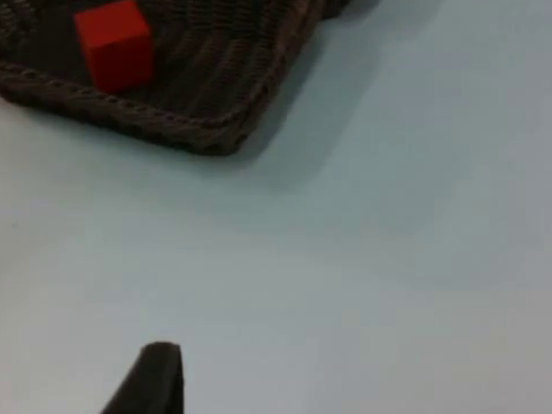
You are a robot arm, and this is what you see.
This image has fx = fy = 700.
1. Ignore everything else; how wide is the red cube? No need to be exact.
5 centimetres
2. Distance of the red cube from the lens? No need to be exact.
55 centimetres
